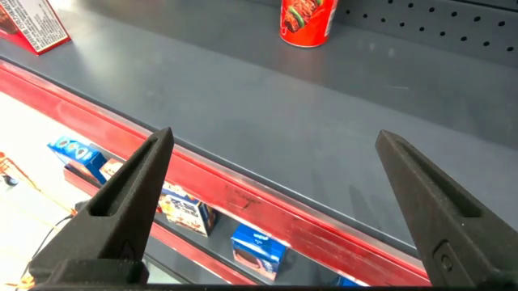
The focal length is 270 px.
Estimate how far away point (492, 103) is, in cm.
30.3
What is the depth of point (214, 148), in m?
0.253
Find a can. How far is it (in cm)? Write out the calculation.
Pixel: (306, 14)
Edges: (280, 23), (330, 23)
Apparent size = 330 − 280 = 50 px
True size ≈ 6.6 cm
Distance from the camera = focal length × true size ÷ apparent size = 270 × 6.6 ÷ 50 = 35.6 cm
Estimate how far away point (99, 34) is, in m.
0.365
